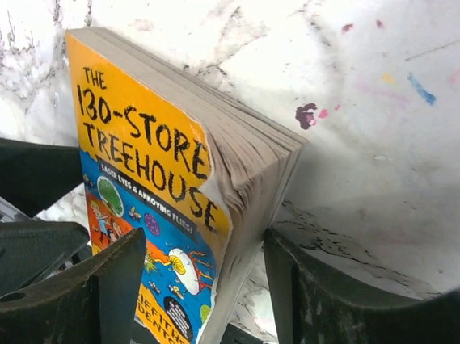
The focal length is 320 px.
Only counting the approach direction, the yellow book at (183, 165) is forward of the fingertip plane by 1 cm.
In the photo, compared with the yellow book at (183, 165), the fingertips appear lower.
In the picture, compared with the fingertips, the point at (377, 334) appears lower.
